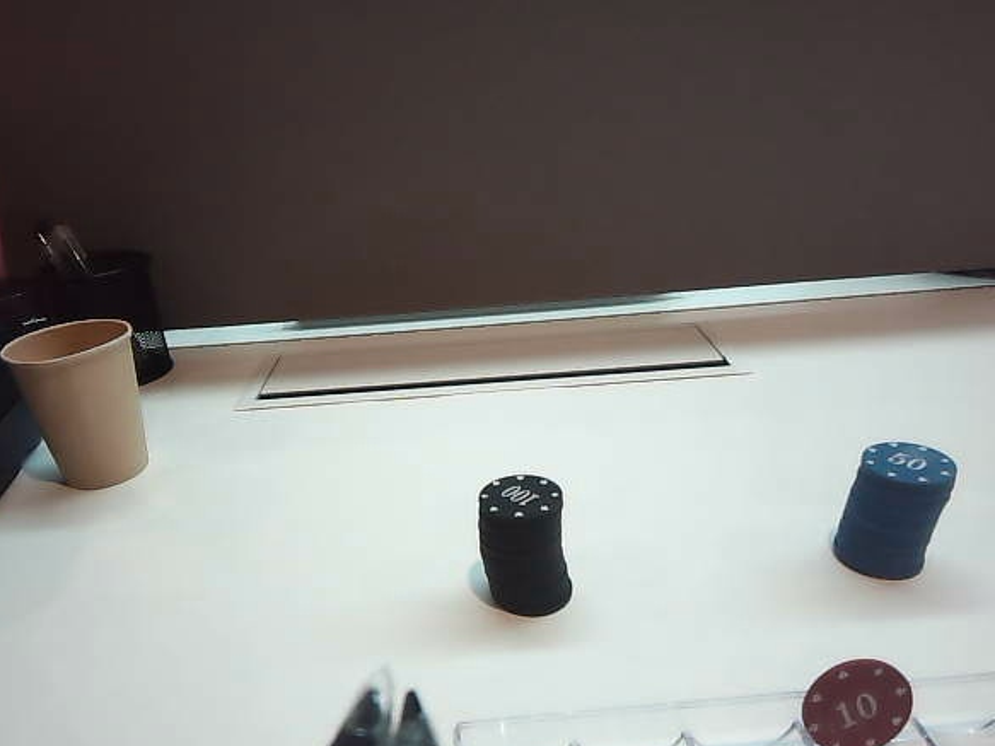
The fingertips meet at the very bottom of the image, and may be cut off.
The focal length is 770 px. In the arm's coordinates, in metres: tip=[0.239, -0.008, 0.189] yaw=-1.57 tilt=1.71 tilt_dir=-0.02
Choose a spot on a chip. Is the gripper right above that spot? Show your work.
Chip: pixel (855, 707)
Going straight down, the gripper lands: below the picture
Gap right in the picture ≈ 0.127 m
Gap up in the picture ≈ 0.137 m
Picture right, in the arm's axes = (cos(yaw), sin(yaw)) = (cos(-1.57), sin(-1.57)) = (0.001, -1.000)
Picture up, in the arm's axes = (-sin(yaw), cos(yaw)) = (1.000, 0.001)
Move = gap right × picture right + gap up × picture up = 0.127 × (0.001, -1.000) + 0.137 × (1.000, 0.001) = (0.137, -0.127) m
Goal = tip + move = (0.239, -0.008) + (0.137, -0.127) = (0.376, -0.135) m
Distance to move = √(0.137² + (-0.127)²) = 0.187 m
Lined up (within 0.02 m)? 0.187 ≥ 0.02, so no
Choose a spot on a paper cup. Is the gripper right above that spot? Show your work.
Paper cup: pixel (70, 367)
Going straight down, the gripper lands: below the picture
Gap right in the picture ≈ -0.229 m
Gap up in the picture ≈ 0.357 m
Picture right, in the arm's axes = (cos(yaw), sin(yaw)) = (cos(-1.57), sin(-1.57)) = (0.001, -1.000)
Picture up, in the arm's axes = (-sin(yaw), cos(yaw)) = (1.000, 0.001)
Move = gap right × picture right + gap up × picture up = -0.229 × (0.001, -1.000) + 0.357 × (1.000, 0.001) = (0.357, 0.229) m
Goal = tip + move = (0.239, -0.008) + (0.357, 0.229) = (0.596, 0.221) m
Distance to move = √(0.357² + 0.229²) = 0.424 m
Lined up (within 0.02 m)? 0.424 ≥ 0.02, so no
